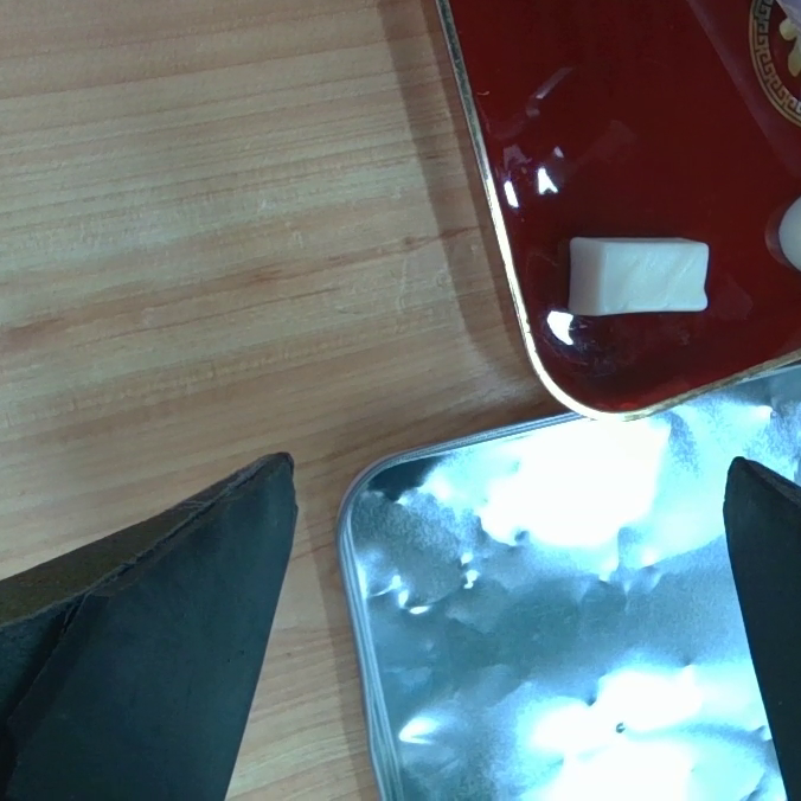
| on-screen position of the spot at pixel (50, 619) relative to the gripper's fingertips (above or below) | below |
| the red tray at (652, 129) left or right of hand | right |
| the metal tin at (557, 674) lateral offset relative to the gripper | right 0.014 meters |
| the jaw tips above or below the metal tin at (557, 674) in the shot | above |
